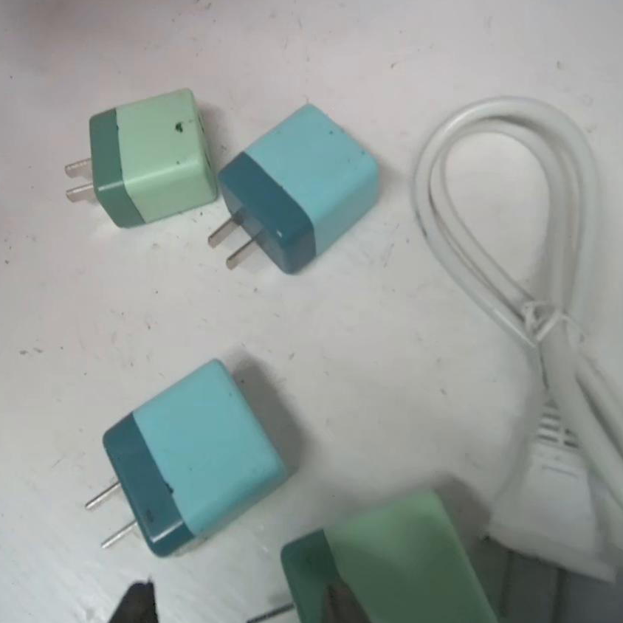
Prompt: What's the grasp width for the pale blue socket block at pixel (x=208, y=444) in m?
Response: About 0.032 m.

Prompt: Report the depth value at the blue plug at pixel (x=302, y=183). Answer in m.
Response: About 0.171 m.

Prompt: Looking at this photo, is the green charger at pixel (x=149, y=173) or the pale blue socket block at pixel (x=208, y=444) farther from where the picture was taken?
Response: The green charger.

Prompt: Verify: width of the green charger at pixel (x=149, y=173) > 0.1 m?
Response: No.

